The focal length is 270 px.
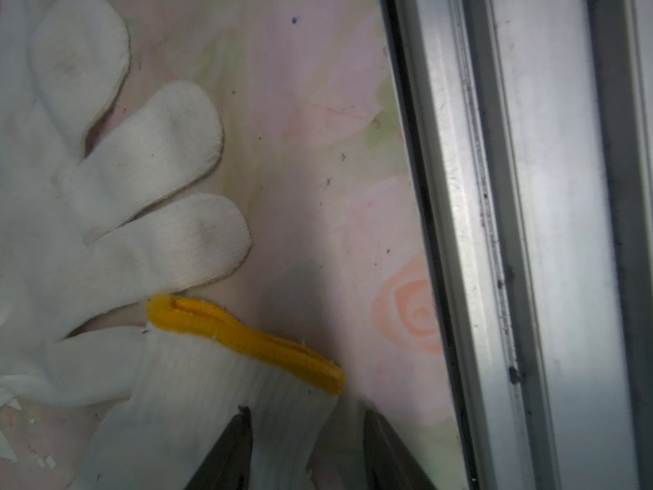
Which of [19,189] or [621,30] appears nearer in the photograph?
[621,30]

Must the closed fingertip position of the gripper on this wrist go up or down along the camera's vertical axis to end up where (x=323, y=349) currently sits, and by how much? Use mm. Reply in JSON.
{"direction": "up", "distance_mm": 21}

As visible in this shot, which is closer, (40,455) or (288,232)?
(288,232)

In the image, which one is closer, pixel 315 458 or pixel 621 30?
pixel 621 30

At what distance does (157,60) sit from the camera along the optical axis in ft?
0.320

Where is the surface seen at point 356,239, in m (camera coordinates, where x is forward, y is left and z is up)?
(0.093, -0.009, 0.001)

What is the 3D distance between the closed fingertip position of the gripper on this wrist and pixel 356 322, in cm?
3.5

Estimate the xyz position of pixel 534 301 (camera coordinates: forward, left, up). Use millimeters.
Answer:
(87, -62, -16)

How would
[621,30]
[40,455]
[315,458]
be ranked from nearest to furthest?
1. [621,30]
2. [315,458]
3. [40,455]

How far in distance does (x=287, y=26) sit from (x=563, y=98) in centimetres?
8.2

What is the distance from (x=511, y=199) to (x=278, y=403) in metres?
0.098

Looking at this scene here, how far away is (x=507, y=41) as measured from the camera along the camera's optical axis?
83 millimetres

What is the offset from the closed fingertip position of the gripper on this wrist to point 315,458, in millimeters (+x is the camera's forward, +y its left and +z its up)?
(11, -3, -22)

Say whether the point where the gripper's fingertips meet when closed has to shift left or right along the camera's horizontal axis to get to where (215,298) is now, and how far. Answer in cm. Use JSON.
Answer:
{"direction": "left", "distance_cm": 3.6}

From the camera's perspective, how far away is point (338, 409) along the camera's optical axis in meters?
0.099

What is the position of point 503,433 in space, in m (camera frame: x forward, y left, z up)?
(0.091, -0.058, -0.058)

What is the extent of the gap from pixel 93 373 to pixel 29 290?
4.4 centimetres

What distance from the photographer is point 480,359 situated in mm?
90

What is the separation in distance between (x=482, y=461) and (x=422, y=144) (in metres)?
0.101

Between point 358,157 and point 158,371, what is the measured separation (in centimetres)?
10.6

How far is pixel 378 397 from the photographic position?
96 millimetres

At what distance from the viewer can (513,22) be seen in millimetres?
82

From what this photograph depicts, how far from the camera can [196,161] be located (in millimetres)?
95

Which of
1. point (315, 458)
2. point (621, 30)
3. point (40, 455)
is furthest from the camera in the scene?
point (40, 455)

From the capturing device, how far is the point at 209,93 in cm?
9.6

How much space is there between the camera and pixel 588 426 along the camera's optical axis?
8.7cm

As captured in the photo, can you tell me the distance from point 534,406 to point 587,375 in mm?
17
